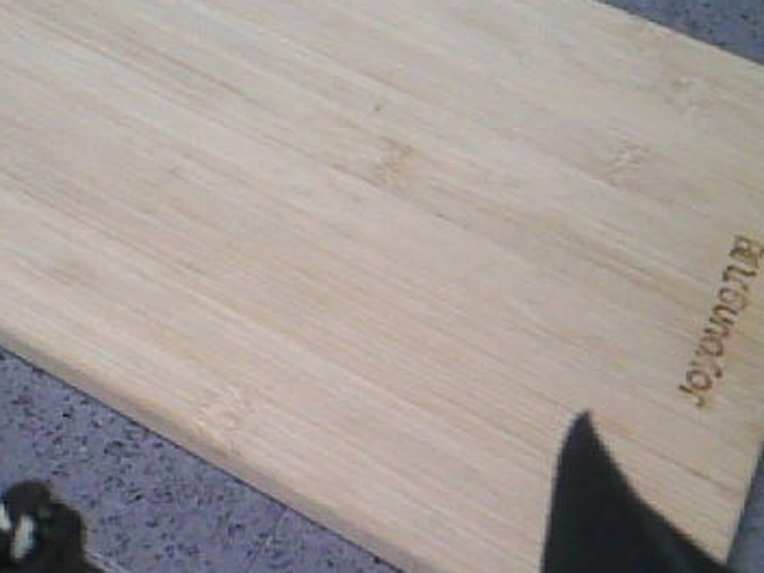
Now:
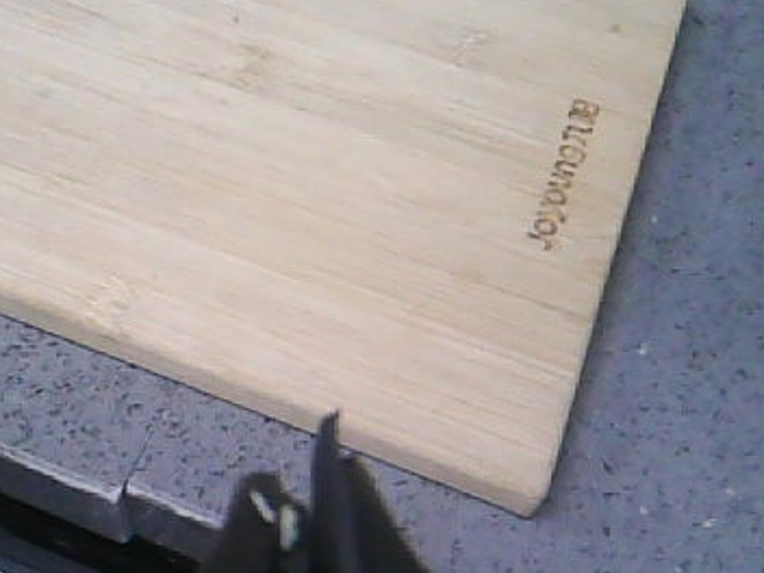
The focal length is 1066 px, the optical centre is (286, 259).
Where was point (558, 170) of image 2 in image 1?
[716, 316]
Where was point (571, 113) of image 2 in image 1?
[733, 252]
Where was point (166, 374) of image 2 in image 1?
[273, 496]
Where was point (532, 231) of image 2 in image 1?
[684, 383]
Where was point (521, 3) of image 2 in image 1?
[685, 120]
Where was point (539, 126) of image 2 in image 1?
[697, 263]
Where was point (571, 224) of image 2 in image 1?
[728, 380]
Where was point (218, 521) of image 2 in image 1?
out of view
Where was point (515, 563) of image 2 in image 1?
out of view
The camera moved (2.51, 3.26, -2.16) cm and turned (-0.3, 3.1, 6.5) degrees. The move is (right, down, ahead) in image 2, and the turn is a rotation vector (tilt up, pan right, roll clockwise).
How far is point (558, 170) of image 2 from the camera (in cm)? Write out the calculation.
In image 1: (716, 316)
Lens distortion: small
Corrected for the turn = (716, 316) rotated by (0.3, -3.1, -6.5) degrees = (654, 265)
Parallax in x = 654 - 558 = 96 px
Pixels from centre = 654 - 286 = 368 px
Depth = (focal length · move right - pixels from centre · move ahead) / parallax = (1066 · 2.51 - 368 · (-2.16)) / 96 = (2675.66 - (-794.88)) / 96 = 3470.54 / 96 = 36.2 cm
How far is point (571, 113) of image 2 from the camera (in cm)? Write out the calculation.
In image 1: (733, 252)
Lens distortion: small
Corrected for the turn = (733, 252) rotated by (0.3, -3.1, -6.5) degrees = (663, 200)
Parallax in x = 663 - 571 = 92 px
Pixels from centre = 663 - 286 = 377 px
Depth = (focal length · move right - pixels from centre · move ahead) / parallax = (1066 · 2.51 - 377 · (-2.16)) / 92 = (2675.66 - (-814.32)) / 92 = 3489.98 / 92 = 37.9 cm
